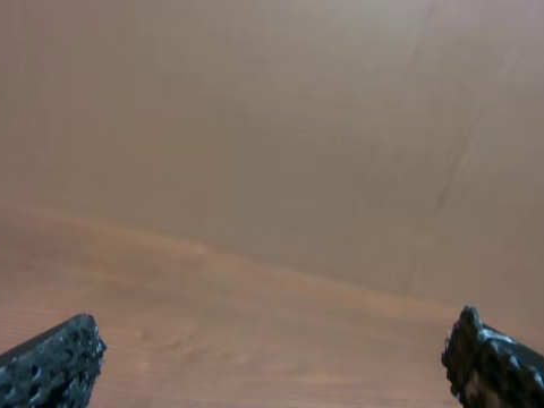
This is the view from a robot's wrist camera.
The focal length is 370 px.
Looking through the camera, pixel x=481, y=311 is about 69 centimeters away.
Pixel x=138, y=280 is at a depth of 50 centimeters.
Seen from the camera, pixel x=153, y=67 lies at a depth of 57 centimeters.
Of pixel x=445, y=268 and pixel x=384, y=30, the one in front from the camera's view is pixel x=384, y=30.
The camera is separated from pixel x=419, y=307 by 64 centimeters.
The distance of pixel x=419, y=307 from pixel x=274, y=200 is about 32 centimeters.
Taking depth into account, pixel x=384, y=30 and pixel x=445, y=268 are 42 centimeters apart.
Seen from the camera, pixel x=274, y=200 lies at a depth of 63 centimeters.
